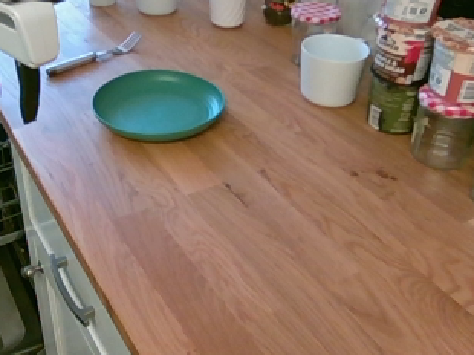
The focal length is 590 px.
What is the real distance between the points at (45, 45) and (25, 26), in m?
0.03
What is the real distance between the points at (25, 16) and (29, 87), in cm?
11.3
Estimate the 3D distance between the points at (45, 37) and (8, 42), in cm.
5.3
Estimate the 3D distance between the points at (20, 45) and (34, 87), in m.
0.08
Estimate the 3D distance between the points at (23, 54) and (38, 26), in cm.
3.9
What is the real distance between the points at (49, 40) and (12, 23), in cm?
4.5
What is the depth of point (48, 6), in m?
0.65
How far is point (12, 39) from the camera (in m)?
0.67
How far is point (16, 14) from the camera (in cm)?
63.1
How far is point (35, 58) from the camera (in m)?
0.66
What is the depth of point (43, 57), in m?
0.66
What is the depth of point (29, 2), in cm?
64.1
